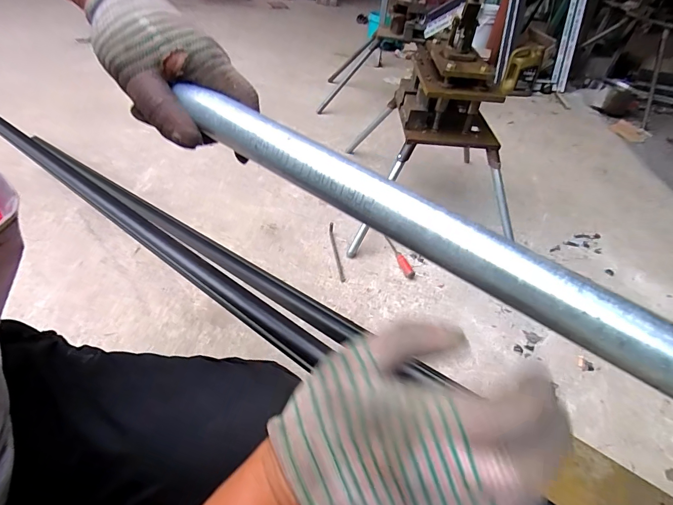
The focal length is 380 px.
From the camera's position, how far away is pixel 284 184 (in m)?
1.475

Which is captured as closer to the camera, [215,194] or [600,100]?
[215,194]

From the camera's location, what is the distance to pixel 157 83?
0.276 meters

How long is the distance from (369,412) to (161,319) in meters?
0.875

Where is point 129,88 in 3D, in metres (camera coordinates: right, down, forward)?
(-0.150, -0.119, 0.278)

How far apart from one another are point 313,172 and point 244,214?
1.067m

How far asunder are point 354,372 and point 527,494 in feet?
0.317

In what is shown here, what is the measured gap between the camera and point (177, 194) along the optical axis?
135.8 cm

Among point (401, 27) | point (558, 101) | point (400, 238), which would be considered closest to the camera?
point (400, 238)

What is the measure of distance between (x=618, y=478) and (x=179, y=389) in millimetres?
419

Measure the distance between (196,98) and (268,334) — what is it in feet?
0.844

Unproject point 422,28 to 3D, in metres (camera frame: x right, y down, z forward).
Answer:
(0.417, -1.084, 1.851)

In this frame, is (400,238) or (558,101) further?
(558,101)

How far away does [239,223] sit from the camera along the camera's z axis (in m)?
1.216

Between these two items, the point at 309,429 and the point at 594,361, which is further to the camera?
the point at 594,361

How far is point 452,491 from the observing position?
0.181 m

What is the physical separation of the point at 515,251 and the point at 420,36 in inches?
77.35

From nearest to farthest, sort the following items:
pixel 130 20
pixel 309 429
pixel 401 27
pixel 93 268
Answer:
1. pixel 309 429
2. pixel 130 20
3. pixel 93 268
4. pixel 401 27

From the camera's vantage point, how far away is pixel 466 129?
114.5 centimetres

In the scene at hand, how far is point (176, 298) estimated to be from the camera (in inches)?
39.67

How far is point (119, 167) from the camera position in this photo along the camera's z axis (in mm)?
1443

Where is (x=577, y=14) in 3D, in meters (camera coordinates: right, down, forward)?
(1.393, -1.375, 2.218)

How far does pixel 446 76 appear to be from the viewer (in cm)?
100.9
